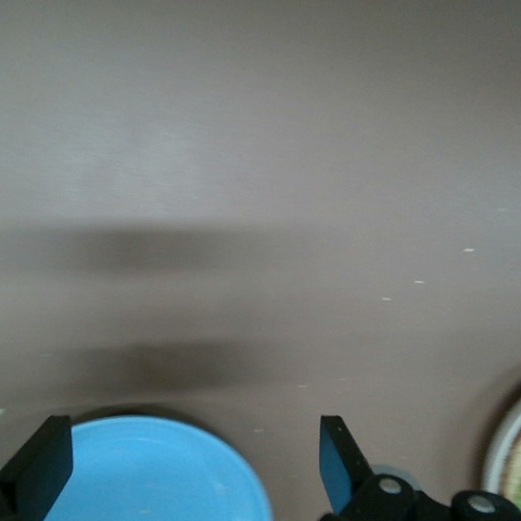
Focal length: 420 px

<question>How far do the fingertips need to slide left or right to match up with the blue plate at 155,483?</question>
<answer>1.5 inches to the left</answer>
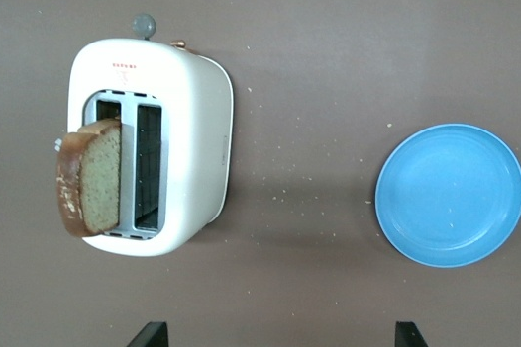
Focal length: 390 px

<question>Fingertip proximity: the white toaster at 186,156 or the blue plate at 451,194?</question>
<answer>the white toaster</answer>
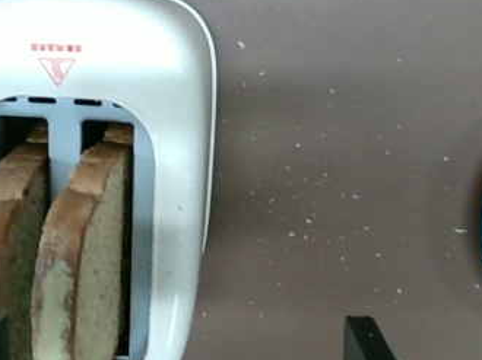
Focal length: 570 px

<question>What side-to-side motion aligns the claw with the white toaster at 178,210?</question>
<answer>0.3 inches to the left</answer>
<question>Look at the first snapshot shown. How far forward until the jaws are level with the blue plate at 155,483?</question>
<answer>4.8 inches</answer>
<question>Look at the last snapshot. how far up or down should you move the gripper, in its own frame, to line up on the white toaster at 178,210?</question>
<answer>0.2 inches up</answer>
